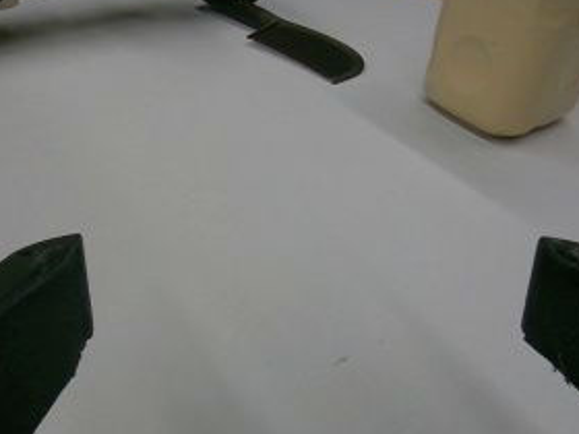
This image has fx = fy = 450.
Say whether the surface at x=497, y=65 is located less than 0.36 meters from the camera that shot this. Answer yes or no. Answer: yes
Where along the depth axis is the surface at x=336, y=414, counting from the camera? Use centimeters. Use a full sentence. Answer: The surface at x=336, y=414 appears at a camera distance of 15.9 centimeters.
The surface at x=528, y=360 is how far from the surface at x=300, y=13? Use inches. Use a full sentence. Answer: The estimated distance from the surface at x=528, y=360 to the surface at x=300, y=13 is 16.4 inches.
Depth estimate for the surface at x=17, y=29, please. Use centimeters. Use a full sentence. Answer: Relative to the camera, the surface at x=17, y=29 sits at a depth of 42.5 centimeters.
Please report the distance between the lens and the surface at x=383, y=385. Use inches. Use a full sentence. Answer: The surface at x=383, y=385 has a depth from the camera of 6.6 inches.
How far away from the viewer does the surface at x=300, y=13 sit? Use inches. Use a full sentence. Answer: The range from the camera to the surface at x=300, y=13 is 19.0 inches.
